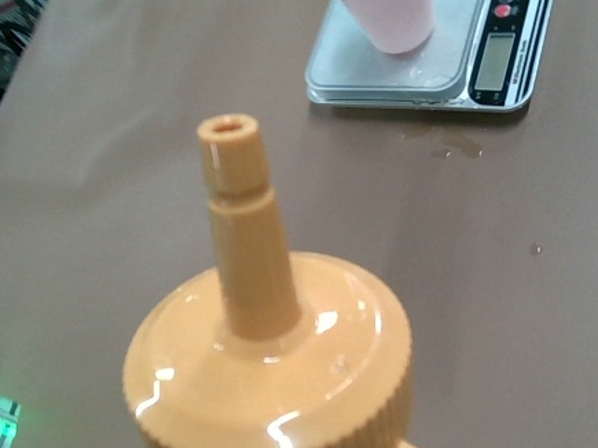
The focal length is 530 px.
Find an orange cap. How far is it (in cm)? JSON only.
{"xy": [268, 370], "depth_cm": 8.7}
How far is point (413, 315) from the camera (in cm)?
40.9
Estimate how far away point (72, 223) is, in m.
0.595
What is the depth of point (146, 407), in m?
0.085
